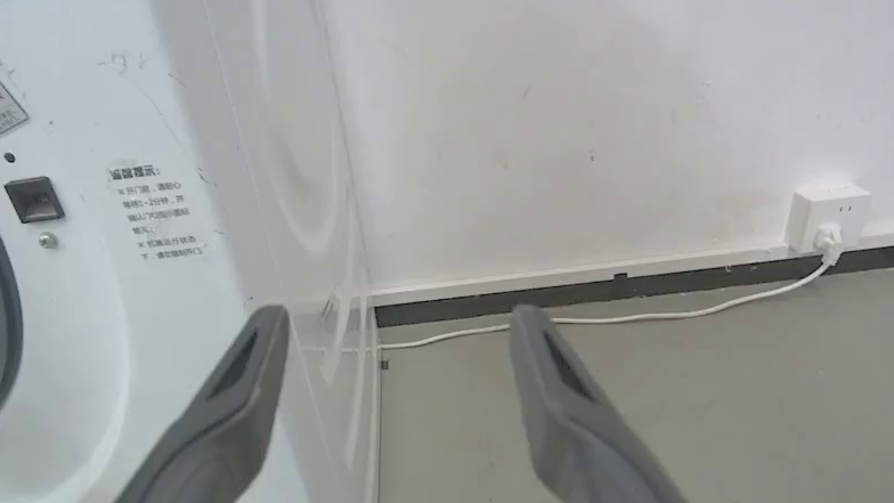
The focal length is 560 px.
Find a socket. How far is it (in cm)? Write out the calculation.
Location: (825, 202)
Endpoints: (789, 218), (868, 218)
Size in the image = 868 - 789 = 79 px
True size ≈ 10.9 cm
Depth = focal length · true size / size in the image = 560 · 10.9 / 79 = 77.3 cm
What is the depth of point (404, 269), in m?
0.88
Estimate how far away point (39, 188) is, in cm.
26.5
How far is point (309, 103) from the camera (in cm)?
50.6
